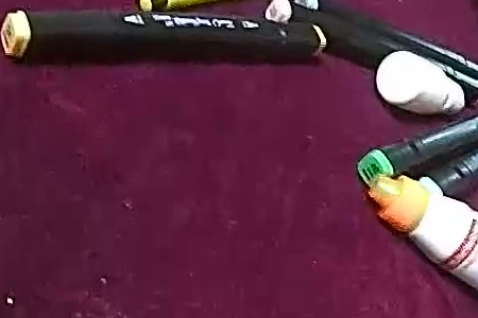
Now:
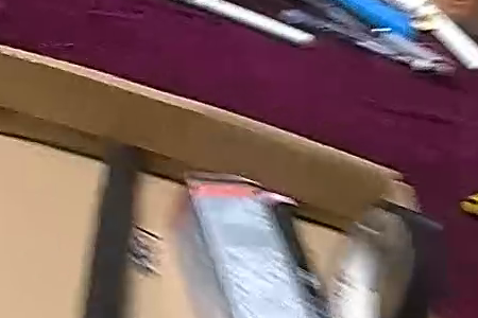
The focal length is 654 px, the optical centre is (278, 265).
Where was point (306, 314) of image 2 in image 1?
out of view
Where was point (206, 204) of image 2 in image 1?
out of view
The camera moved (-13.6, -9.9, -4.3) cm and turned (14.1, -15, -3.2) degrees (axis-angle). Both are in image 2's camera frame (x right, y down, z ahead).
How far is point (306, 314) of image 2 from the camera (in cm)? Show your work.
In image 1: out of view, so can't triangulate
Estimated depth ≈ 21.8 cm
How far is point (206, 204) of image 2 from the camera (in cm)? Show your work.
In image 1: out of view, so can't triangulate
Estimated depth ≈ 23.2 cm
